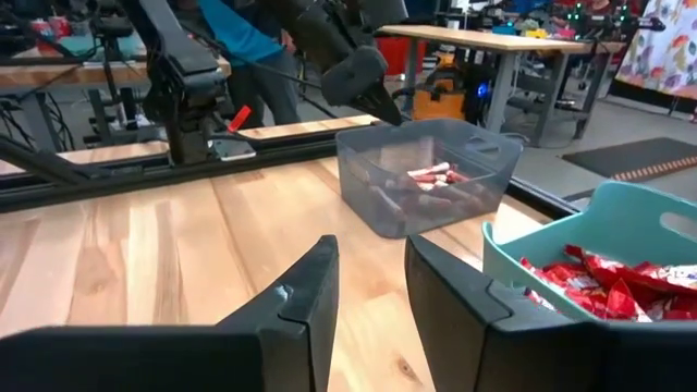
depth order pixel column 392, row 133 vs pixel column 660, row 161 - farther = Pixel column 660, row 161.
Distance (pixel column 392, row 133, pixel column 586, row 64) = 3.52 m.
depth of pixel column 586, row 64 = 3.12 m.
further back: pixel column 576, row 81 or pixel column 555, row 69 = Pixel column 576, row 81.
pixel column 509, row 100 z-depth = 3.17 m.
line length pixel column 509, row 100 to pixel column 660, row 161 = 1.23 m.
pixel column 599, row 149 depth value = 2.94 m.
